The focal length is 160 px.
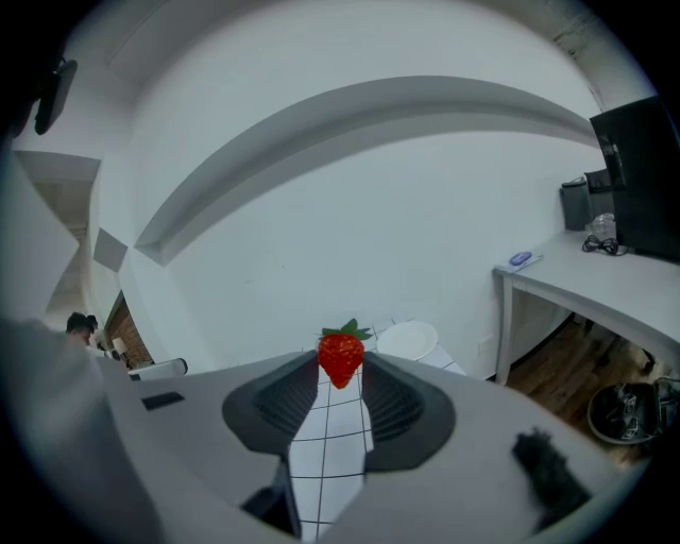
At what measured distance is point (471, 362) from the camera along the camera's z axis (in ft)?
1.93

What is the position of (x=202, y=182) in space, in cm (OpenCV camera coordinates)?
(-53.3, -34.2, 45.1)

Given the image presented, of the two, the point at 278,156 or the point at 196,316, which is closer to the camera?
the point at 278,156

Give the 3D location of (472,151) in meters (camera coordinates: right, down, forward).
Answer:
(0.506, -0.464, 0.427)

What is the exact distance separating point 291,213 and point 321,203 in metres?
0.11

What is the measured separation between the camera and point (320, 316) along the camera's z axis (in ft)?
1.95

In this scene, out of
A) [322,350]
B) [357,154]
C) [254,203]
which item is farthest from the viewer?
[254,203]

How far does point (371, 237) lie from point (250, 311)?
22.69 inches

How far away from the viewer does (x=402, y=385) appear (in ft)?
0.21

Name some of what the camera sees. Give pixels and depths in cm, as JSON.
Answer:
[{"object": "strawberry", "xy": [340, 360], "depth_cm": 10.2}]

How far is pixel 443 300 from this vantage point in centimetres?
54.3

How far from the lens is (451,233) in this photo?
1.630ft

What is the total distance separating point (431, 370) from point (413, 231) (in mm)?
514

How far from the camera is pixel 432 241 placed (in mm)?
509

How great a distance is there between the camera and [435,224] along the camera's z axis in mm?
497

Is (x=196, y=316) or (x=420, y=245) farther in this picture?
(x=196, y=316)

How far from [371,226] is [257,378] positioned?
51.6cm

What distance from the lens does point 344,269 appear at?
21.76 inches
